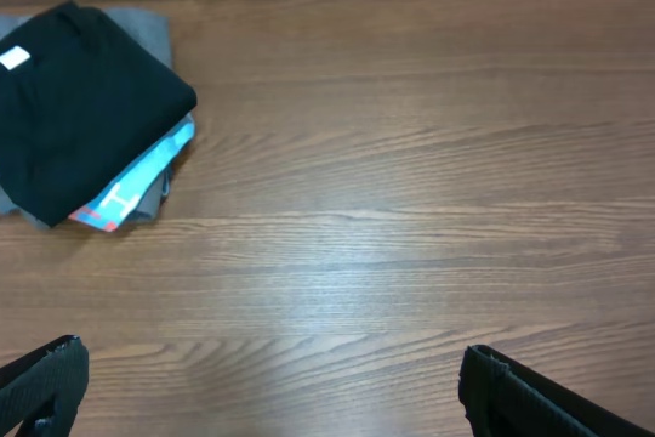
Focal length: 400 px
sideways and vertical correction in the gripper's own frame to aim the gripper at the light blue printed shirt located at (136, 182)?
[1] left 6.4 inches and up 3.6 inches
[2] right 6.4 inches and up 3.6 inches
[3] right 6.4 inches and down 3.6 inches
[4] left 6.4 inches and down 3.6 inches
4
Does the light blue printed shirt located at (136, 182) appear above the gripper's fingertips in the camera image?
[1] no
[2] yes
2
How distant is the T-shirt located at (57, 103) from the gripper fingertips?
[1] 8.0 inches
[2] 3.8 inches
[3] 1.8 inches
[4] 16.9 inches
4
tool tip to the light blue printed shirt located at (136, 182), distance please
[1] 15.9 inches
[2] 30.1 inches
1
